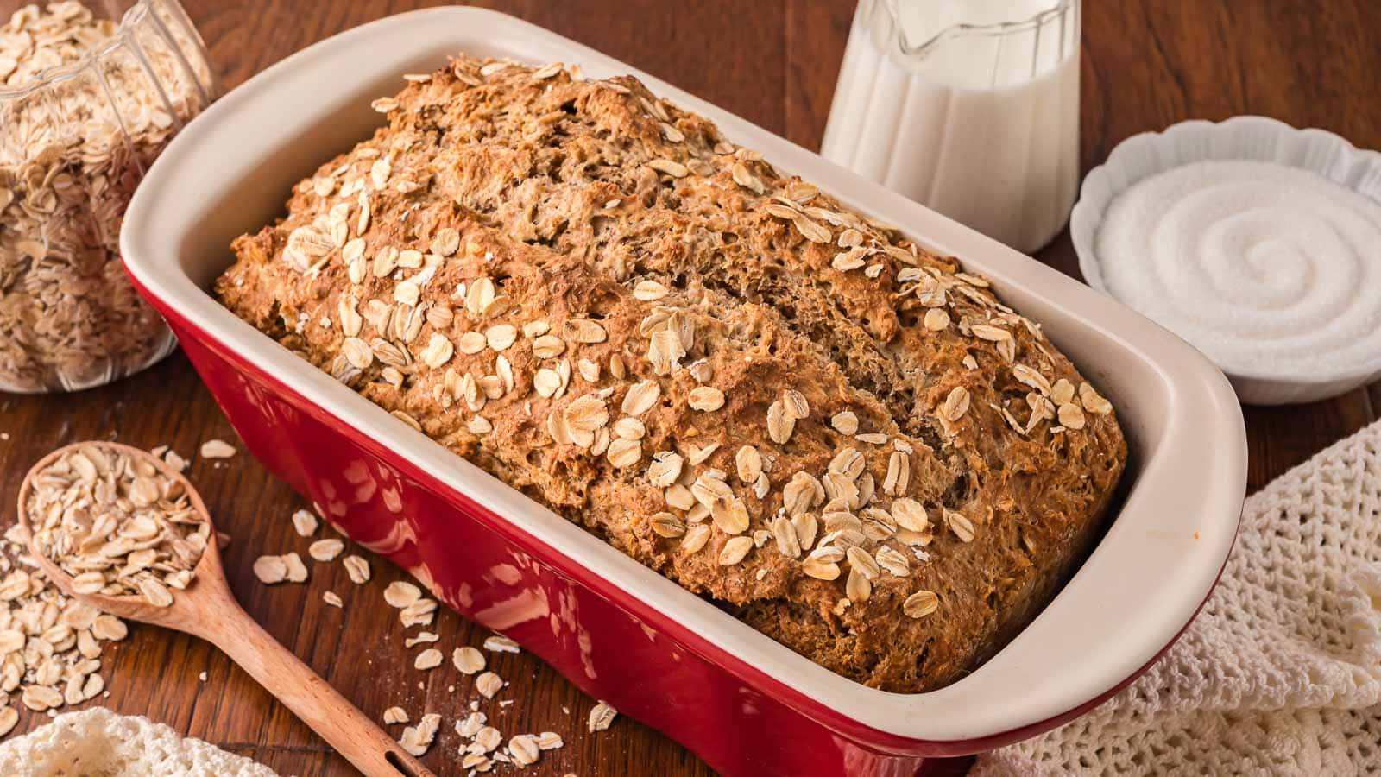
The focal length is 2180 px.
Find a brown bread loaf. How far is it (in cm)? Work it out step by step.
Pixel: (699, 361)
Opposite edges: (319, 174), (1079, 554)
Size in pixels = sqrt((1079 - 319)**2 + (554 - 174)**2) = 850 px
Actual size ~ 20.0 cm
Depth = focal length * actual size / size in pixels = 2180 * 20.0 / 850 = 51.3 cm
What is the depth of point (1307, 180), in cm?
66.1
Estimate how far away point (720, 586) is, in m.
0.484
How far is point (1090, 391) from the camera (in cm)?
51.7
